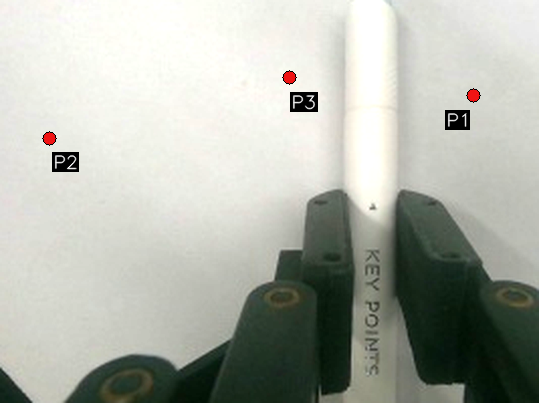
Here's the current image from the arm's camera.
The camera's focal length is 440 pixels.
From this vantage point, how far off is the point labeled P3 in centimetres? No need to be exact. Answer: 11
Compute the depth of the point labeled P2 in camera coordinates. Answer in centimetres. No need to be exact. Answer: 13
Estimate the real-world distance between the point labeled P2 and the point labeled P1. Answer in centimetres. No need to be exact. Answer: 11
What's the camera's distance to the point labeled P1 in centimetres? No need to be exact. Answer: 11
